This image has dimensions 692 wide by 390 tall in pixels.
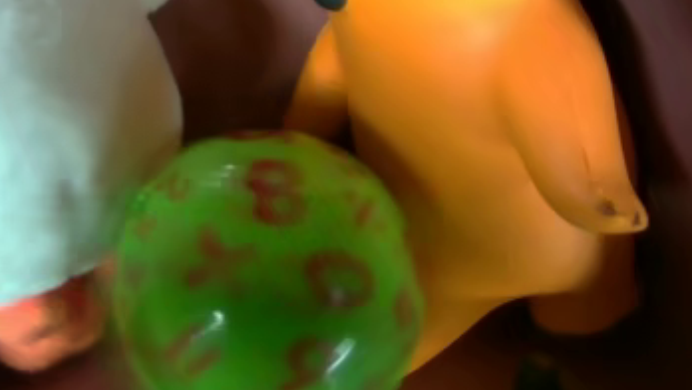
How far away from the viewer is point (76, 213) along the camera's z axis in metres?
0.122

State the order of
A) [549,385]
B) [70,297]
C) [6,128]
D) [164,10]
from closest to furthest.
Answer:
[549,385] < [6,128] < [70,297] < [164,10]

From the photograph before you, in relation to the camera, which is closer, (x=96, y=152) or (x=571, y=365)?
(x=96, y=152)

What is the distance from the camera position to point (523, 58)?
115mm

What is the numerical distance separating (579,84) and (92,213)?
3.66 inches

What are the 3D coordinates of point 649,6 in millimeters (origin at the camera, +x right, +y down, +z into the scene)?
(59, -37, 134)

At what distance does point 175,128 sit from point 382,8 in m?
0.056

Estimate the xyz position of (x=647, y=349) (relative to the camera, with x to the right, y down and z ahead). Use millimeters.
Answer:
(66, 34, 157)

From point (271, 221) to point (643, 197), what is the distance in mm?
83

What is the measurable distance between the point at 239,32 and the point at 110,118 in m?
0.058

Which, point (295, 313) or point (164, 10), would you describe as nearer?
point (295, 313)

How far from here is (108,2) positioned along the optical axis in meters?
0.129

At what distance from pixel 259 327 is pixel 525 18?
0.071 m

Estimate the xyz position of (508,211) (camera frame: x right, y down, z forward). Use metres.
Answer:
(0.031, 0.003, 0.134)

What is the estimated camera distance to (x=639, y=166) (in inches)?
5.88

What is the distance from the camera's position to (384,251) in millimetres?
125

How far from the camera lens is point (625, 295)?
155mm

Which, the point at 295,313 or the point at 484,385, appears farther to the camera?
the point at 484,385

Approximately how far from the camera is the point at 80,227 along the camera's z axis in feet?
0.406

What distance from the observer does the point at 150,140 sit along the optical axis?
5.33 inches

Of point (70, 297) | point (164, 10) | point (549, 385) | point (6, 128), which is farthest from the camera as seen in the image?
point (164, 10)

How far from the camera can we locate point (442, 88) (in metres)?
0.123

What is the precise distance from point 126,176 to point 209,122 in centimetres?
5.5
